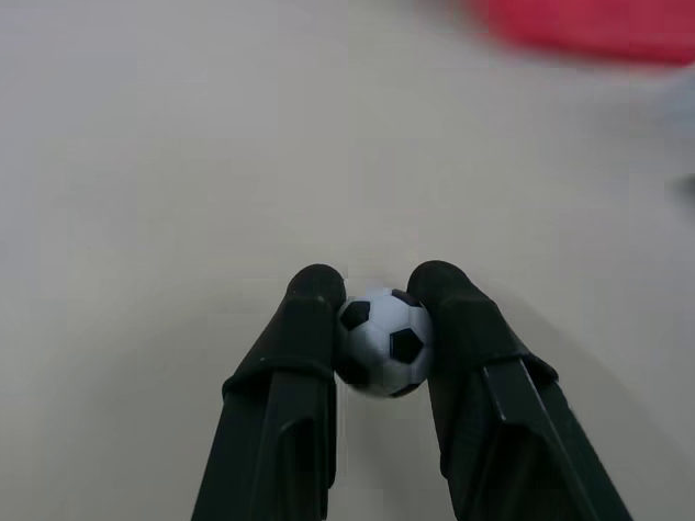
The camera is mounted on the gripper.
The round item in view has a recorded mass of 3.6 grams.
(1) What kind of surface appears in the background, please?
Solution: The background is a plain, pale grey-white surface.
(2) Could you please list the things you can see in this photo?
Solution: I can see a small soccer ball between two black gripper fingers, a blurry red object at the top right, and parts of other blurry things at the right edge.
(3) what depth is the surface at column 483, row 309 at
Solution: The depth of the surface at column 483, row 309 is 74 mm.
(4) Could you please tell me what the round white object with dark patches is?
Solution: A small soccer ball
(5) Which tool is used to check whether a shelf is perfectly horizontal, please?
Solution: A spirit level
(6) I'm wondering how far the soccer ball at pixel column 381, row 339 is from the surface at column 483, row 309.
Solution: distance from the surface at column 483, row 309 to the soccer ball at pixel column 381, row 339 is roughly 18 mm
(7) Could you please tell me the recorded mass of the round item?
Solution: The recorded mass of the round item is 3.6 grams.
